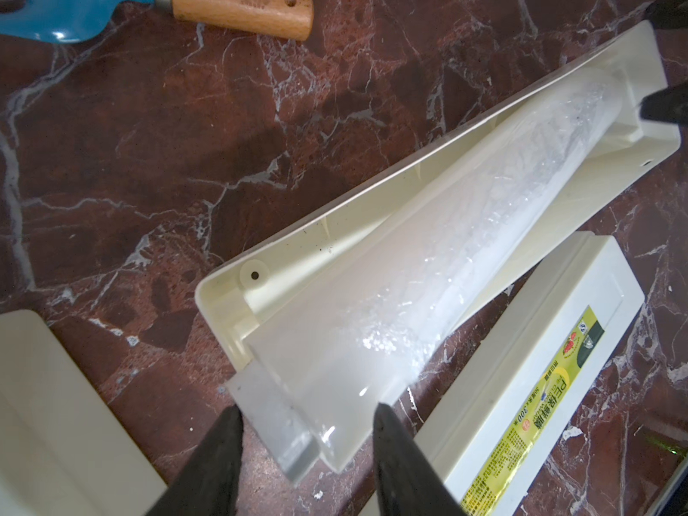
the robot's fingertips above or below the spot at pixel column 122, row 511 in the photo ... above
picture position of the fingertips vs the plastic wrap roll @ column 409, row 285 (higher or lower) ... lower
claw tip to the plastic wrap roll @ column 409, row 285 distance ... 5.7 cm
